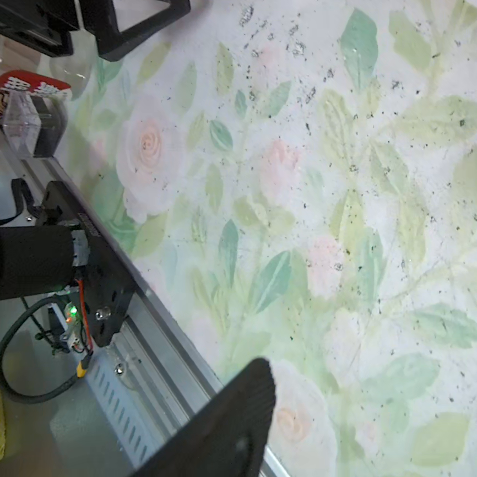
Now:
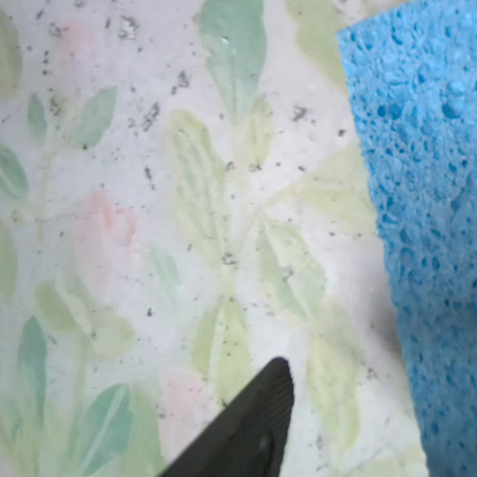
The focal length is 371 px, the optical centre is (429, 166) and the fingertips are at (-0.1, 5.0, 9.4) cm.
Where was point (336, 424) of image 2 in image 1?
[413, 251]
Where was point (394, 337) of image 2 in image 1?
[445, 197]
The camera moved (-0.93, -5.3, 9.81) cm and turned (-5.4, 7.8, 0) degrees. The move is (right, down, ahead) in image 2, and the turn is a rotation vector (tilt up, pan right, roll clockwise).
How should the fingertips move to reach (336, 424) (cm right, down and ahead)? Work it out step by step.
Match in image 1: (413, 251)
Lens distortion: small
Without the rotation = (413, 251) rotated by (5.4, -7.8, 0) degrees = (362, 216)
Shift in y = 216 - 424 = -208 px
Pixels from centre = 216 - 166 = 50 px
Depth = (focal length * move down - pixels from centre * move ahead) / shift = (371 * (-5.3) - 50 * 9.81) / (-208) = (-1966.3 - 490.5) / (-208) = -2456.8 / (-208) = 11.8 cm
Right of the camera: about -2.9 cm
Down from the camera: about 7.7 cm
From the fingertips = (right, down, depth) - fingertips = (-2.9, 7.7, 11.8) - (-0.1, 5.0, 9.4) = (-2.8, 2.7, 2.4) cm
Would closing now pinch that exact spot? no
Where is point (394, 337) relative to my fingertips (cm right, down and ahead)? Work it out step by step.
Match in image 1: (445, 197)
Lens distortion: small
Without the rotation = (445, 197) rotated by (5.4, -7.8, 0) degrees = (394, 162)
Shift in y = 162 - 337 = -175 px
Pixels from centre = 162 - 166 = -4 px
Depth = (focal length * move down - pixels from centre * move ahead) / shift = (371 * (-5.3) - (-4) * 9.81) / (-175) = (-1966.3 - (-39.24)) / (-175) = -1927.06 / (-175) = 11.0 cm
Right of the camera: about -1.0 cm
Down from the camera: about 4.7 cm
From the fingertips = (right, down, depth) - fingertips = (-1.0, 4.7, 11.0) - (-0.1, 5.0, 9.4) = (-0.9, -0.3, 1.6) cm
Would closing now pinch that exact spot? no
